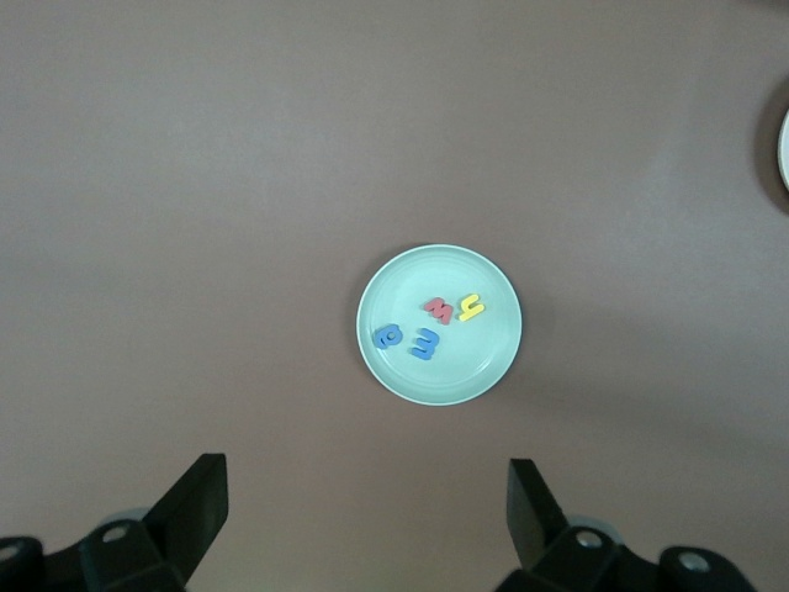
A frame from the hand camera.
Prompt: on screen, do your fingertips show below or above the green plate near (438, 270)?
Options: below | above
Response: below

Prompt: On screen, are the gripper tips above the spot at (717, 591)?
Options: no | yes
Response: yes

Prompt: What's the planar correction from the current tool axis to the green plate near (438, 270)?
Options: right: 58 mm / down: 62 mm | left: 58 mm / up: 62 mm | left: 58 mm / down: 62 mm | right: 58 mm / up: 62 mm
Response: right: 58 mm / up: 62 mm

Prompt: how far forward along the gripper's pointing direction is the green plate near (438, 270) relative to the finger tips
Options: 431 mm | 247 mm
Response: 431 mm

